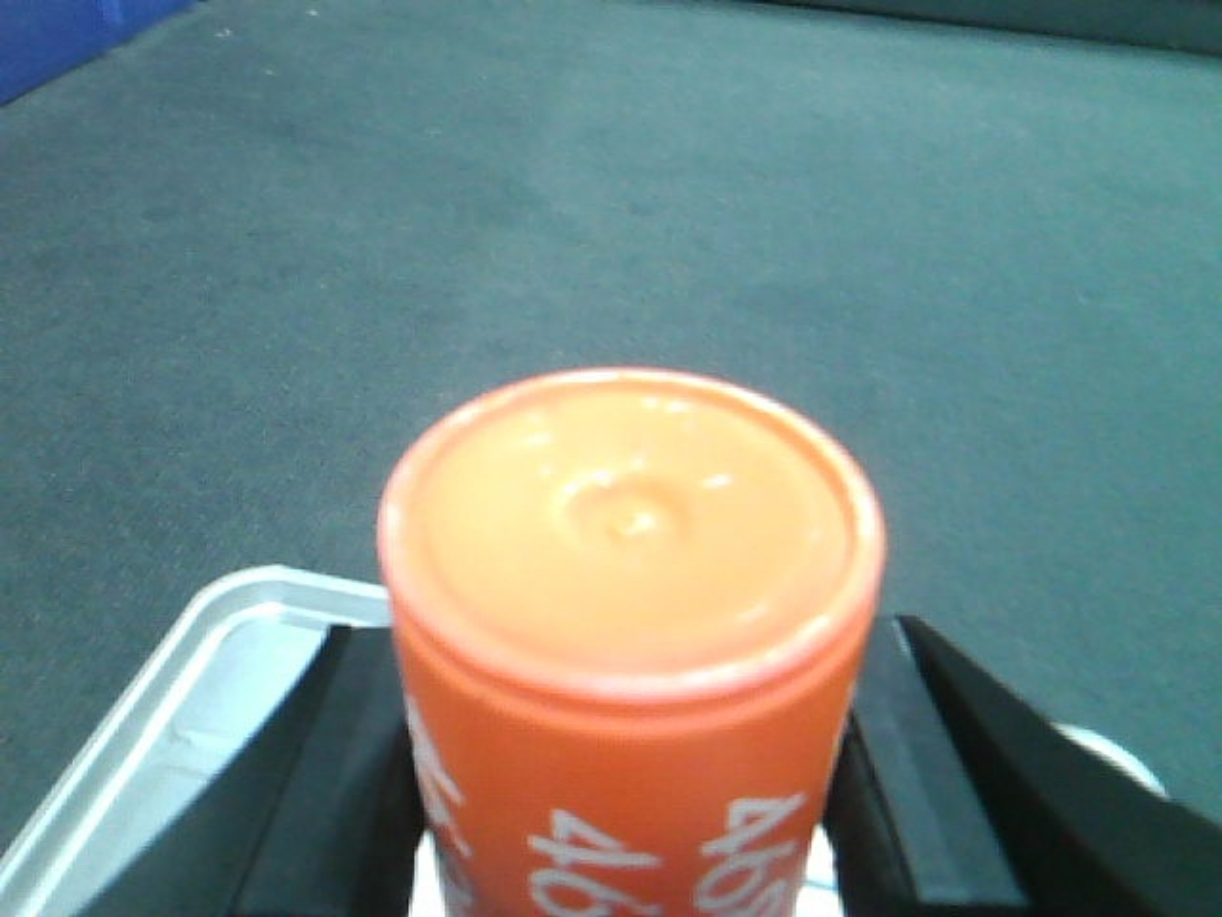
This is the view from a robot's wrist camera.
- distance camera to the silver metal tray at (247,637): 23.1 cm
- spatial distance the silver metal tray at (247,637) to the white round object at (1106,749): 21.1 cm
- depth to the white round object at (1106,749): 23.1 cm
